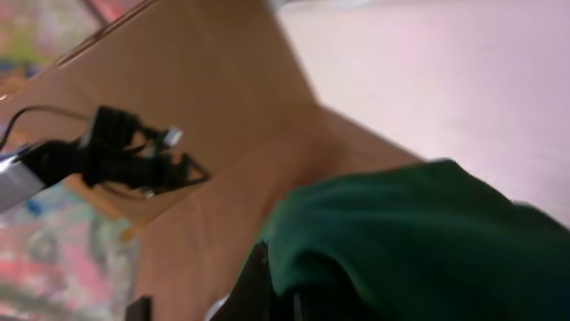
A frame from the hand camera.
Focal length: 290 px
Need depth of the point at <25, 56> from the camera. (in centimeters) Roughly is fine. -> 74
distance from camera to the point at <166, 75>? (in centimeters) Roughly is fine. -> 87
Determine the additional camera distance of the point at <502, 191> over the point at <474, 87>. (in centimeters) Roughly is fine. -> 7
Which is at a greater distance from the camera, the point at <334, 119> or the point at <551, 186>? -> point at <334, 119>
